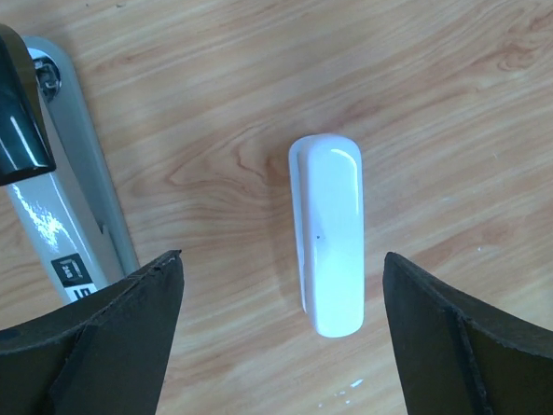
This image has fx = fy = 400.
Query: Does the camera see the point at [209, 53] at a greater distance than the point at [345, 200]? Answer yes or no.
Result: Yes
Query: Does the camera see the point at [101, 192] at a greater distance than the point at [6, 131]? Answer yes or no.
Result: Yes
Query: Does the camera see the point at [223, 218] at a greater distance than the point at [33, 82]? Answer yes or no.
Result: Yes
Query: How far is the point at [223, 218] to the point at [345, 200]? Use inches.
Result: 3.0 inches
Query: Work out how far the point at [273, 360] is from the point at [33, 82]. Use inches.
Result: 7.6 inches
Query: What distance separates the point at [273, 360] from the camera? Use inches.
Result: 9.6 inches
Query: Measure the straight-line distance from the point at [101, 192] to the point at [209, 53]. Use inches.
Result: 3.7 inches
